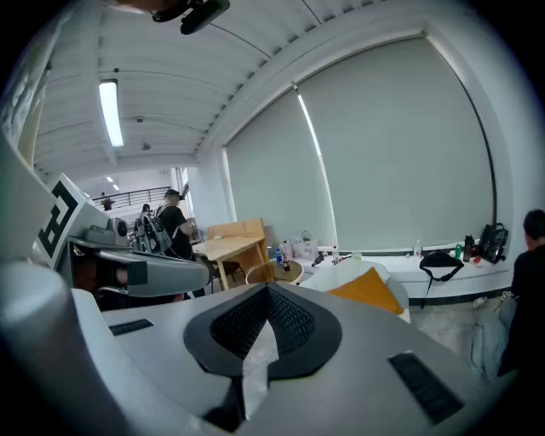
Is there a person standing in this image? (yes/no)
yes
Which is nearer in depth, pixel x=365, y=284 or pixel x=224, y=131?
pixel x=365, y=284
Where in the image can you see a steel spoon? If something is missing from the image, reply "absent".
absent
